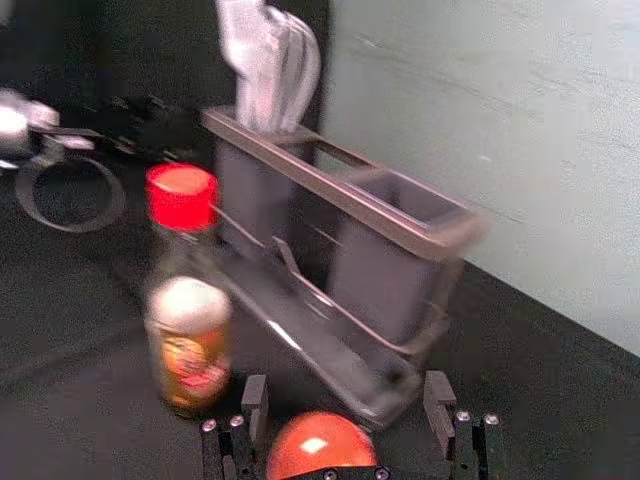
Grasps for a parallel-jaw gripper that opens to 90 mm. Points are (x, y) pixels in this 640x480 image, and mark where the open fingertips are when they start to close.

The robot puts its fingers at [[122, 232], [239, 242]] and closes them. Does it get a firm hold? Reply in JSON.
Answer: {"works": true}

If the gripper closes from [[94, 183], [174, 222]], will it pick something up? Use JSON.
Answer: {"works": false, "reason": "finger_hits_object"}

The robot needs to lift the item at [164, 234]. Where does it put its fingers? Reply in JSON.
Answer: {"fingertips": [[132, 239], [236, 234]]}

